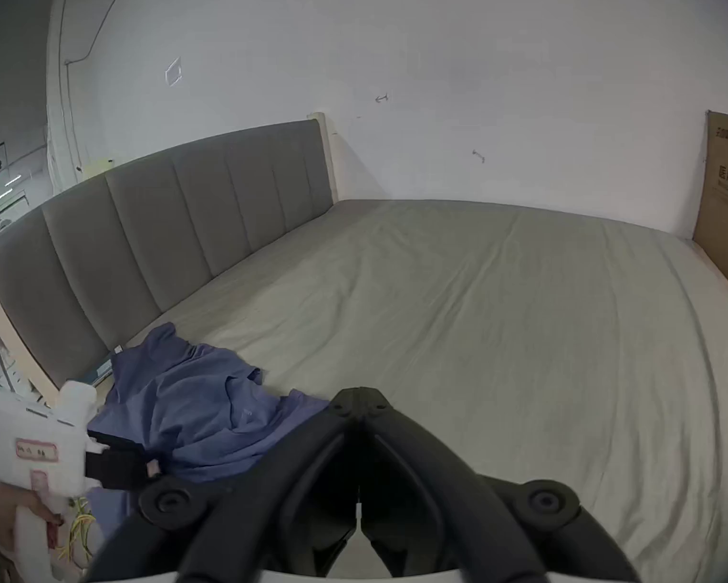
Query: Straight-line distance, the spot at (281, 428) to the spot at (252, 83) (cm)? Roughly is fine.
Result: 139 centimeters.
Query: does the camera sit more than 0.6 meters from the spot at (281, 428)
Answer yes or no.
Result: No.
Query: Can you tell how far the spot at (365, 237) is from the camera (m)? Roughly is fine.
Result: 0.71 meters.
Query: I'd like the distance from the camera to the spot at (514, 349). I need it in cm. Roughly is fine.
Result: 32 centimeters.
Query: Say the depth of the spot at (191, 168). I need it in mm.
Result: 518 millimeters.
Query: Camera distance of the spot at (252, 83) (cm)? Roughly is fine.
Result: 95 centimeters.
